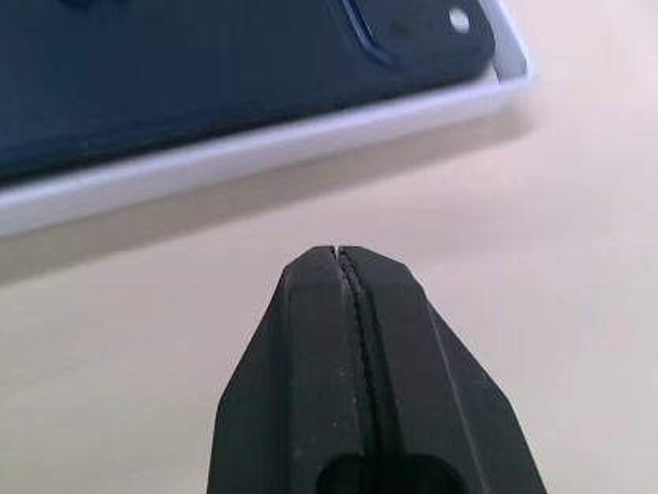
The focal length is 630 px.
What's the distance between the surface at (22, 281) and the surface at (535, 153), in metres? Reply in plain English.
The distance from the surface at (22, 281) to the surface at (535, 153) is 0.152 m.
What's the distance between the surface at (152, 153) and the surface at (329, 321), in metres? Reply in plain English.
The distance from the surface at (152, 153) to the surface at (329, 321) is 0.082 m.
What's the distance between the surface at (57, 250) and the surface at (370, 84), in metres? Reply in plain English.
The distance from the surface at (57, 250) to the surface at (370, 84) is 0.088 m.
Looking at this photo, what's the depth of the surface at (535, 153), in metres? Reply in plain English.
The surface at (535, 153) lies at roughly 0.199 m from the camera.
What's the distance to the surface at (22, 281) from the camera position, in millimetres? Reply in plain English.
The camera is separated from the surface at (22, 281) by 130 mm.
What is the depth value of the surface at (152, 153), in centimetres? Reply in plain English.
Along the camera's viewing axis, the surface at (152, 153) is 13.7 cm out.
